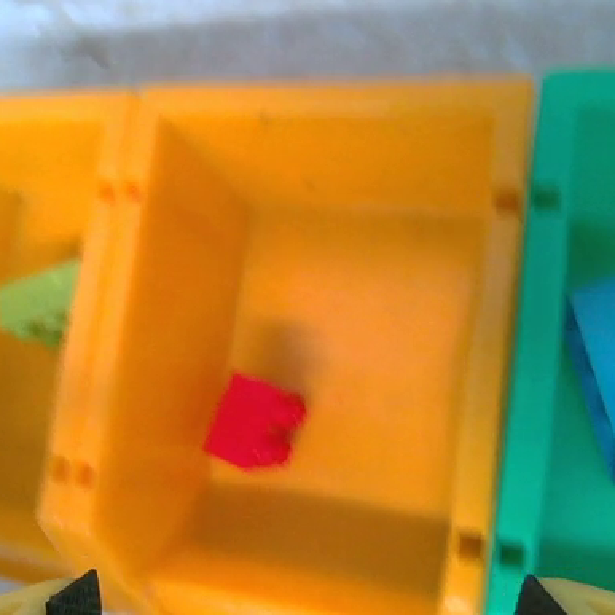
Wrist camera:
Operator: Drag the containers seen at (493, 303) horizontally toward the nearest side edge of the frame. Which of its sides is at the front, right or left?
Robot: Right
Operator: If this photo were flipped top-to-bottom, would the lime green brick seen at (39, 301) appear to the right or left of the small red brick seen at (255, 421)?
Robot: Left
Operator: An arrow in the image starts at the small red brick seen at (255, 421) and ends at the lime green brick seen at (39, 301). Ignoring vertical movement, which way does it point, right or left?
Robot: Left
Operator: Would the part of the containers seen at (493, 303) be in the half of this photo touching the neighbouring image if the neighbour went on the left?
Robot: No
